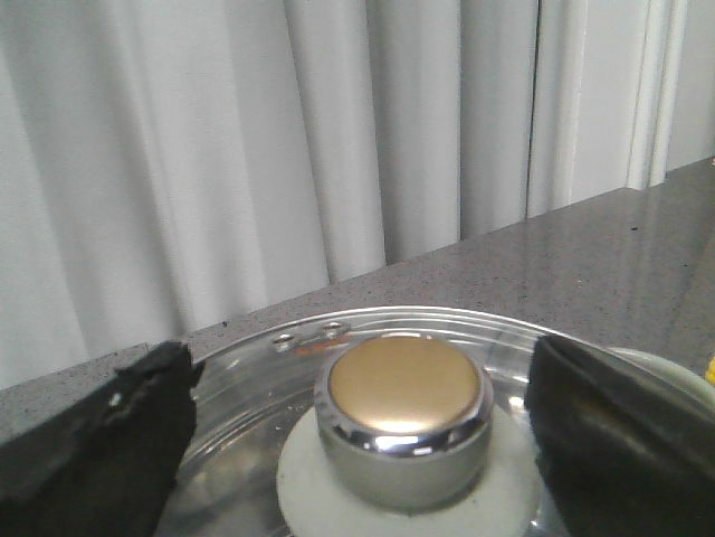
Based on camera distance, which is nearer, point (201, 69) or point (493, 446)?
point (493, 446)

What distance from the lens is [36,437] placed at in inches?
2.81

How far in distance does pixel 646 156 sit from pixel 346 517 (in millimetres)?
794

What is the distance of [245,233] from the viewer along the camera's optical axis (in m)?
0.535

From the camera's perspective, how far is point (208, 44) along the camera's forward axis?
45.5 centimetres

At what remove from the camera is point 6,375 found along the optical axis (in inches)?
18.99

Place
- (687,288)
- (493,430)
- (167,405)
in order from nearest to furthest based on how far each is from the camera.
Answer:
(167,405)
(493,430)
(687,288)

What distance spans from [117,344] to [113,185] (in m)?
0.151

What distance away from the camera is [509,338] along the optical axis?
0.833 ft

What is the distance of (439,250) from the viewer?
66.4 cm

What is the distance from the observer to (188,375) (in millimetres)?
99

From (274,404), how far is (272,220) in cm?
31.3

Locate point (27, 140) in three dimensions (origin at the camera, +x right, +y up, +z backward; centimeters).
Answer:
(-24.9, 7.9, -41.9)

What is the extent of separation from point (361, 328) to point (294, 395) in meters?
0.043

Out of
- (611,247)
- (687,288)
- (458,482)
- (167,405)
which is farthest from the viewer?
(611,247)

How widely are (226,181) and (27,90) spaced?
0.166m

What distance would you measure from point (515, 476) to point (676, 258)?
21.73 inches

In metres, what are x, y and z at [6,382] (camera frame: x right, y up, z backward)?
(-0.306, -0.118, -0.484)

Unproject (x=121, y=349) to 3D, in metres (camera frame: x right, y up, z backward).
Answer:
(-0.223, -0.097, -0.521)

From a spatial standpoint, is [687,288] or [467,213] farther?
[467,213]

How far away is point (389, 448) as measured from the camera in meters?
0.120

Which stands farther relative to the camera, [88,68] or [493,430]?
[88,68]

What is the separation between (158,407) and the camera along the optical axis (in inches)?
3.45
